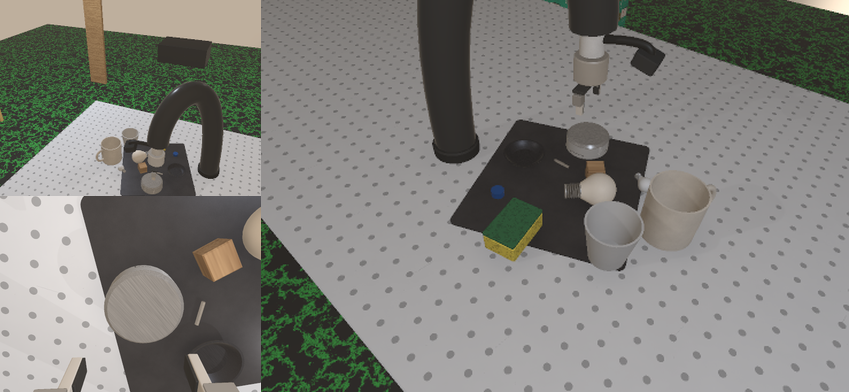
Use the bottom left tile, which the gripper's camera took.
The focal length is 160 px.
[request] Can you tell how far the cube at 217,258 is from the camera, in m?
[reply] 0.154 metres
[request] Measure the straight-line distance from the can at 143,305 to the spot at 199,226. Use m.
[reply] 0.106 metres
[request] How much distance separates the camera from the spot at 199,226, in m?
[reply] 0.173 metres
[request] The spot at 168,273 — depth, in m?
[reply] 0.193 metres
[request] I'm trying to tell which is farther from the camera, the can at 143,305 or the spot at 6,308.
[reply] the spot at 6,308
